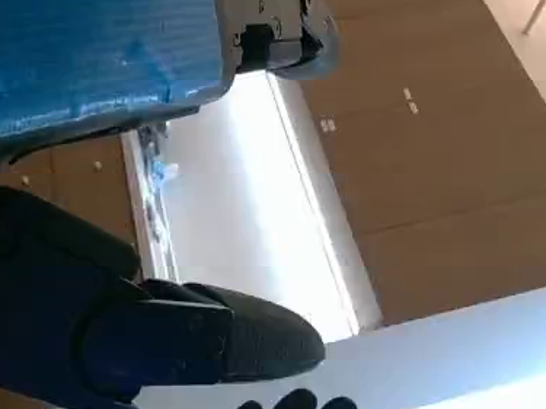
Of the point at (x=491, y=175) and the point at (x=535, y=60), nearest the camera position is the point at (x=491, y=175).
Seen from the camera, the point at (x=405, y=82) lies at a depth of 2.17 m.
Out of the point at (x=513, y=26) and the point at (x=273, y=182), closest to the camera is the point at (x=273, y=182).
The image puts the point at (x=357, y=181) at a depth of 1.97 m.
The distance from the camera to the point at (x=535, y=379) comes out to 0.99 m.
